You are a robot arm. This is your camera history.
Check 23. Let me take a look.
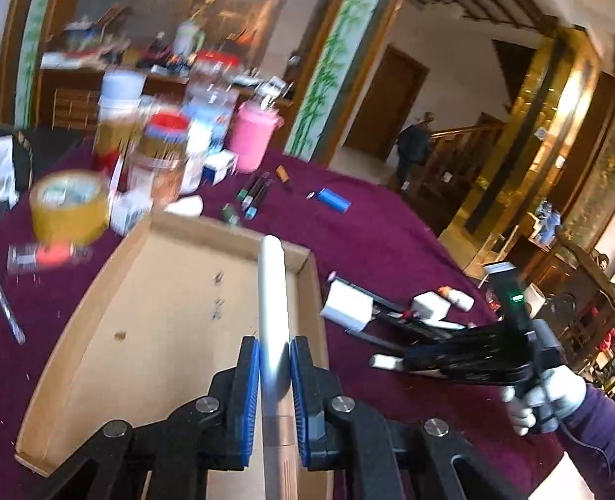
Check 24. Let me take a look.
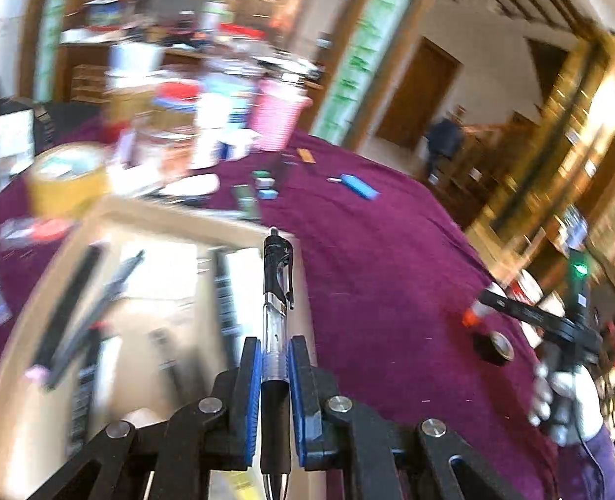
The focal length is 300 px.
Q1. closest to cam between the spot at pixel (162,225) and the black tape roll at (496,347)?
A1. The spot at pixel (162,225)

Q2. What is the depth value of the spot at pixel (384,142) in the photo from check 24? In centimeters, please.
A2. 478.7 cm

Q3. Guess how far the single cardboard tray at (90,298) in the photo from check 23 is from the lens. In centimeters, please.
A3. 21.0 cm

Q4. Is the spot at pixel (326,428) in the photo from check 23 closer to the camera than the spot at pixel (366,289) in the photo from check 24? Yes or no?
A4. Yes

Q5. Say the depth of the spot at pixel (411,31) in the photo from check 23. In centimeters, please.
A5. 382.1 cm

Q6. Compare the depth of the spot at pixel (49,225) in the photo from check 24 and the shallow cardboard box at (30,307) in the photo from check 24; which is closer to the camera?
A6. The shallow cardboard box at (30,307) in the photo from check 24

